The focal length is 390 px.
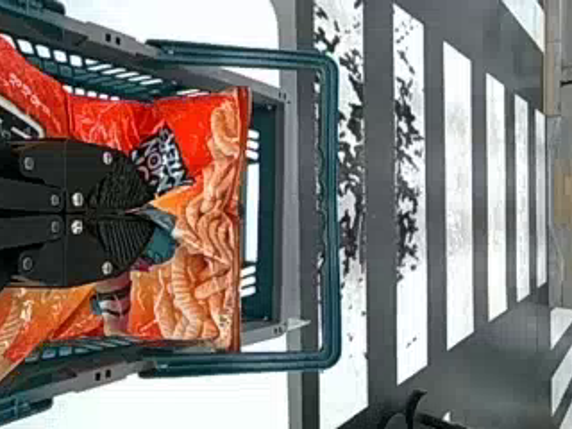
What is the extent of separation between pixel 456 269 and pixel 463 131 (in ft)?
3.566

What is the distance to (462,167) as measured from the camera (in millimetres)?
3051

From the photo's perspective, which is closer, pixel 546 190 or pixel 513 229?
pixel 513 229

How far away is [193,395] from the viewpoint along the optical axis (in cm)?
42.8

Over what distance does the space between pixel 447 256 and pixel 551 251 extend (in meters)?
3.594

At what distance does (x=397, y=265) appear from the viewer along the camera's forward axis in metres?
2.307

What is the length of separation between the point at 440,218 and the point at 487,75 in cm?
163.9

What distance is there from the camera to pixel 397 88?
2.317 meters

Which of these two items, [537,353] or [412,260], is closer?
[412,260]

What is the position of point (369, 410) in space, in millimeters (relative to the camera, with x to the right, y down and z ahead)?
(447, 1055, 2092)

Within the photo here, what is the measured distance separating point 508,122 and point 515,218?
101.8 centimetres

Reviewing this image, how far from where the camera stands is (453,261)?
2.915 m

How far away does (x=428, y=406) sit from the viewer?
102.80 inches

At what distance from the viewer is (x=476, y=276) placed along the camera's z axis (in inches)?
129.60

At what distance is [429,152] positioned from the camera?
2.628 m

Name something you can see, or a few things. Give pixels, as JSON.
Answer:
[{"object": "red-orange snack bag", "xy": [195, 276]}]

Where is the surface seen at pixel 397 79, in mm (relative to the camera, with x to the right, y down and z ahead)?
(665, -805, 2317)

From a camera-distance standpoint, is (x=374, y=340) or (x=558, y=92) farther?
(x=558, y=92)
